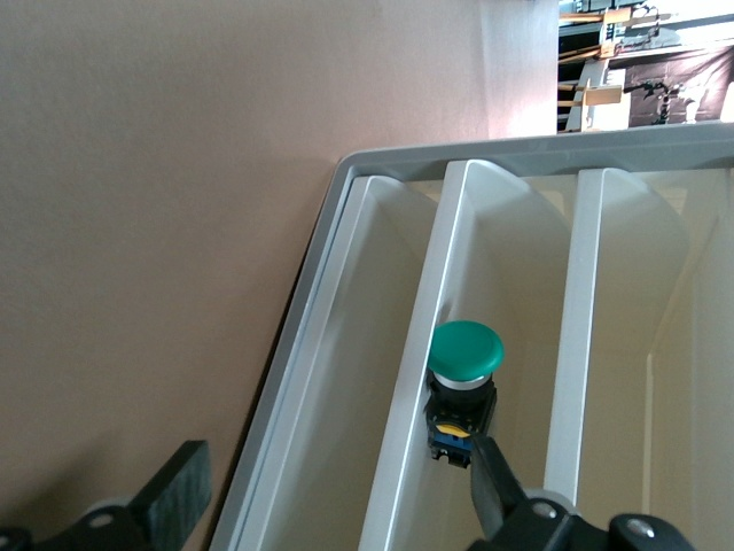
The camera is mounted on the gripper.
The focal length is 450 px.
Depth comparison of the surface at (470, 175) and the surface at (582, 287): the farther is the surface at (470, 175).
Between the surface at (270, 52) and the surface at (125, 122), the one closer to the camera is the surface at (125, 122).
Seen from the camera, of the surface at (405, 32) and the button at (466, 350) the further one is the surface at (405, 32).
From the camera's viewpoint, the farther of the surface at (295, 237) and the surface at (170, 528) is the surface at (295, 237).
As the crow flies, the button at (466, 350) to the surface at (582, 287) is 6.0 centimeters.
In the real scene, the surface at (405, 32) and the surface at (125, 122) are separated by 27.4 centimeters, point to point.
